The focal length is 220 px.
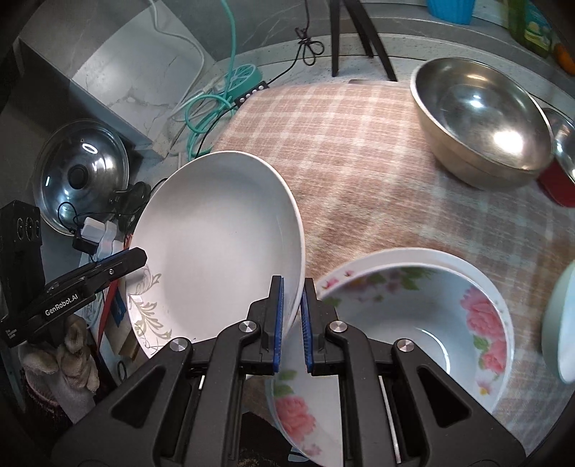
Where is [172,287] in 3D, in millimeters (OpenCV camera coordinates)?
(-105, 55, 177)

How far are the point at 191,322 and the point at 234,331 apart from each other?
0.11 m

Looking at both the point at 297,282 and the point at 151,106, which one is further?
the point at 151,106

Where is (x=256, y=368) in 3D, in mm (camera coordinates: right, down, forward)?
(-11, 49, 65)

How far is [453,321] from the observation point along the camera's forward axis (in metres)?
0.11

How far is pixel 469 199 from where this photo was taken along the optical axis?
0.15 meters

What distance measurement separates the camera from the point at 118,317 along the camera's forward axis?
0.935 ft

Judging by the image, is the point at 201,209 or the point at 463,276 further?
the point at 201,209

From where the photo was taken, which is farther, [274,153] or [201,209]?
[274,153]

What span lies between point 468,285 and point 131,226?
0.55 meters

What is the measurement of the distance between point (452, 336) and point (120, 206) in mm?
644

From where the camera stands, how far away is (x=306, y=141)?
24.4cm

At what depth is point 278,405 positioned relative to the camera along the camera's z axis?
0.415 feet

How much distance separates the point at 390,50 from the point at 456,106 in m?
0.24

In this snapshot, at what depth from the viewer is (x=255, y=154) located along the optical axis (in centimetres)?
27.1

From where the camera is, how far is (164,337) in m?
0.15

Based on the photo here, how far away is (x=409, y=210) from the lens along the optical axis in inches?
6.78

